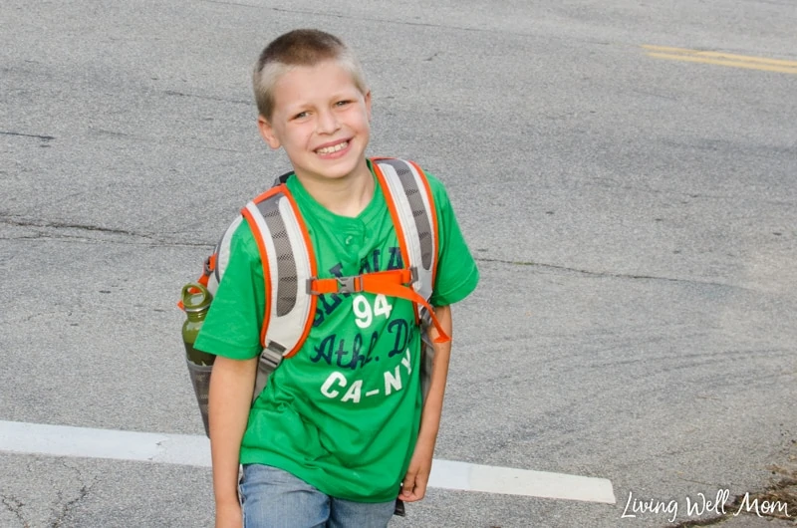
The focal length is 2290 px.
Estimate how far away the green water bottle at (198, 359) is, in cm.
537.2
